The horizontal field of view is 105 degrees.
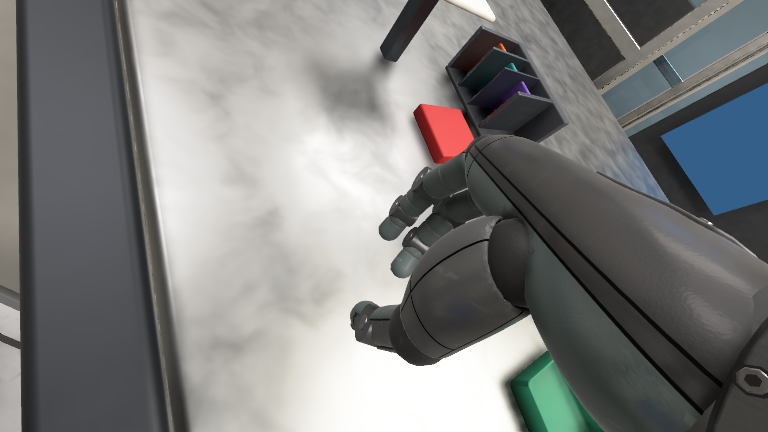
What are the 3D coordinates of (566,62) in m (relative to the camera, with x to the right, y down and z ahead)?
(0.646, -0.544, 1.061)

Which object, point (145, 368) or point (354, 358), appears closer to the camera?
point (145, 368)

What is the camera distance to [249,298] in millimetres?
231

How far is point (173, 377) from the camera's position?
0.192 metres

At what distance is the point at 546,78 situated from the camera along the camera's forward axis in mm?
860

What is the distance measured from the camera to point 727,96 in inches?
50.99

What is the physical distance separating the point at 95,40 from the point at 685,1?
2.659 metres

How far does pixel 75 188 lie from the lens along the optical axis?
167 millimetres

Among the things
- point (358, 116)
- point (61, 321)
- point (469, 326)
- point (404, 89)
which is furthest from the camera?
point (404, 89)

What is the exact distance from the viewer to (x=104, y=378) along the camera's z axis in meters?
0.143

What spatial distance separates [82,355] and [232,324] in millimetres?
83

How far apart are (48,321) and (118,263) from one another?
0.115ft

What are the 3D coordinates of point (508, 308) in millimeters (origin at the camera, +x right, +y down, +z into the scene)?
(35, 26, 85)

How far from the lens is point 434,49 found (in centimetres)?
56.6

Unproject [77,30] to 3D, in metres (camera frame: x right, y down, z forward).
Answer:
(-0.206, -0.125, 0.201)

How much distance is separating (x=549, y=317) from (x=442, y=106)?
1.573 feet

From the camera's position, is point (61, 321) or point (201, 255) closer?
point (61, 321)

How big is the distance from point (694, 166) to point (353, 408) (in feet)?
6.101

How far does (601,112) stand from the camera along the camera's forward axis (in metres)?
1.031

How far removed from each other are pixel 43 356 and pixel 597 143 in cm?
109.1

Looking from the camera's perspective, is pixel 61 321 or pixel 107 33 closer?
pixel 61 321

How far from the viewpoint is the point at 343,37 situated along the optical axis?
1.414 feet

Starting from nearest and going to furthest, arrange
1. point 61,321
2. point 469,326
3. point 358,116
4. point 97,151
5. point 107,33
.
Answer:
1. point 469,326
2. point 61,321
3. point 97,151
4. point 107,33
5. point 358,116
